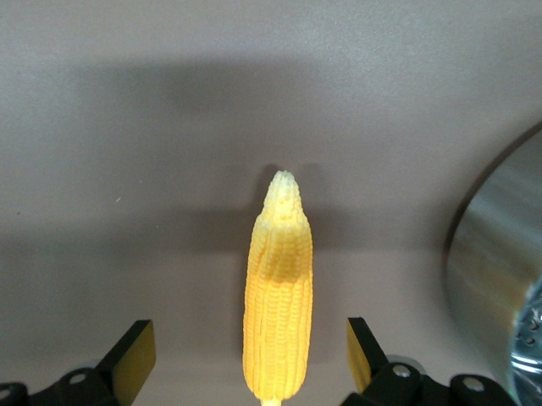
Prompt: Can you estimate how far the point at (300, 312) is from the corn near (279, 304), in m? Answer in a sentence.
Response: That's roughly 0.02m.

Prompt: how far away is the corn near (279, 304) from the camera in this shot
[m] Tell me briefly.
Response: 0.21m from the camera.

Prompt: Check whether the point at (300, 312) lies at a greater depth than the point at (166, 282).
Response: No

